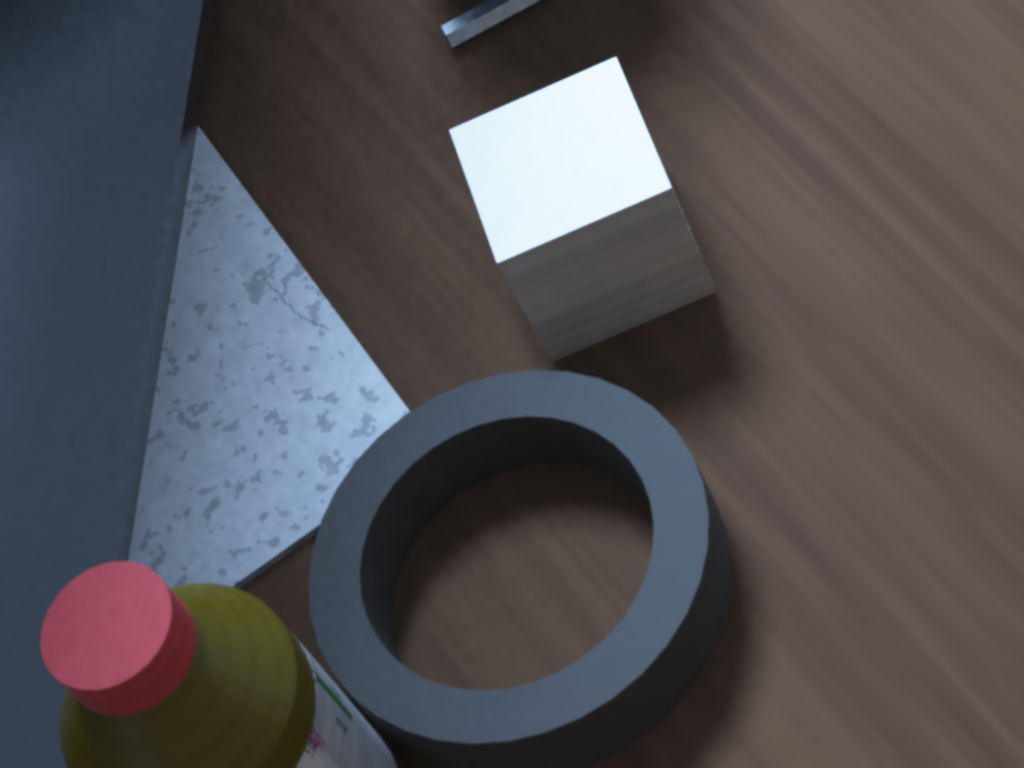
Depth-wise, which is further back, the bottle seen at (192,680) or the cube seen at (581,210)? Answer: cube
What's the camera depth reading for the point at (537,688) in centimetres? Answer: 60.8
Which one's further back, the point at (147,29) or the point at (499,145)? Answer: point at (147,29)
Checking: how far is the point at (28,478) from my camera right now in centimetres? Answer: 70.5
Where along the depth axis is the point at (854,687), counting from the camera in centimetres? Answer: 61.0
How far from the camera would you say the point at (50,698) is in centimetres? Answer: 66.4
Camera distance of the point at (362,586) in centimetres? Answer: 64.0
